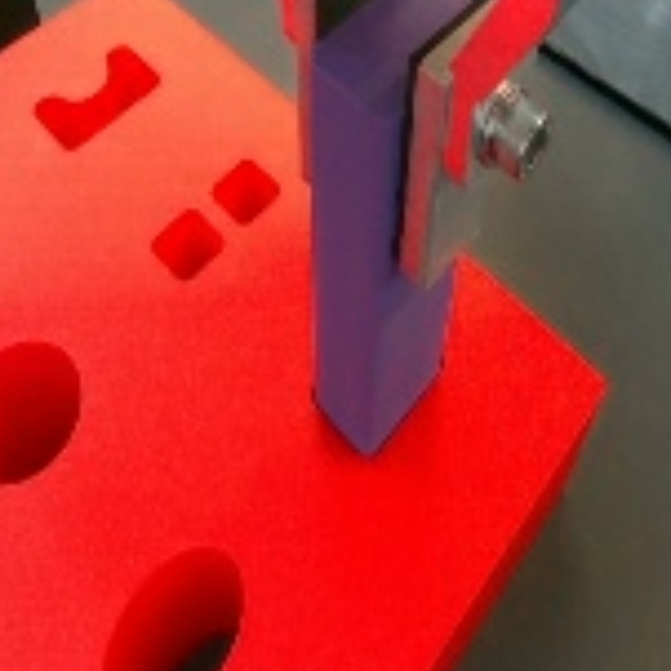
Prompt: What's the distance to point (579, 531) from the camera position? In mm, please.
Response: 230mm

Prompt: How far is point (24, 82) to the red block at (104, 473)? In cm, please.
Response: 13.1cm

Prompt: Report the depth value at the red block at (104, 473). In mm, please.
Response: 183mm

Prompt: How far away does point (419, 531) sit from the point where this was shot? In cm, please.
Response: 17.7cm

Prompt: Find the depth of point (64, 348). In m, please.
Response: 0.201m

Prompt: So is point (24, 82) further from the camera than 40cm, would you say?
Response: No

